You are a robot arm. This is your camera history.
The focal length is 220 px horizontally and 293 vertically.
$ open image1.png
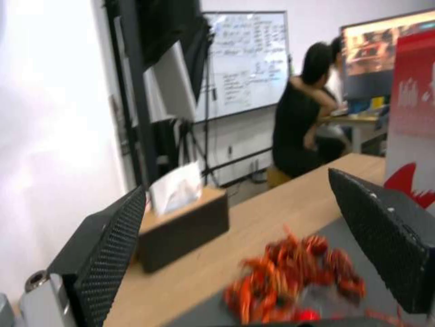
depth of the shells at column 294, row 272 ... 36.7 cm
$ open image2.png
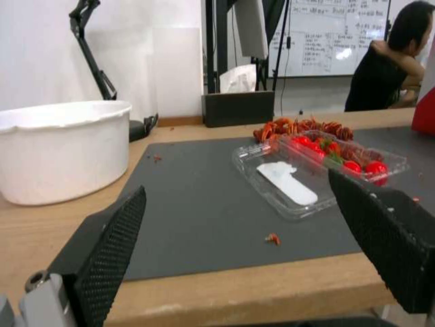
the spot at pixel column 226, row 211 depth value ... 28.8 cm
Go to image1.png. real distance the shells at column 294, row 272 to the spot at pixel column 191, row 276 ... 20.0 cm
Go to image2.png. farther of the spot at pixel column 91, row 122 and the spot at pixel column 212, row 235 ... The spot at pixel column 91, row 122
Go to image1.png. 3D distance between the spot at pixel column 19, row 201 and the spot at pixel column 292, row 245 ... 54.4 cm
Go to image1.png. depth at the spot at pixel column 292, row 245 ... 42.3 cm
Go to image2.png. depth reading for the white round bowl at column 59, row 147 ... 29.7 cm
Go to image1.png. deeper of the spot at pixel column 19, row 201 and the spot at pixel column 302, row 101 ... The spot at pixel column 302, row 101
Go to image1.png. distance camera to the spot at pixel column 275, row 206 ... 62.7 cm
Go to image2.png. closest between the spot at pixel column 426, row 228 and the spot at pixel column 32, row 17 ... The spot at pixel column 426, row 228
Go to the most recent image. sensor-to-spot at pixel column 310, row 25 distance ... 239.8 cm
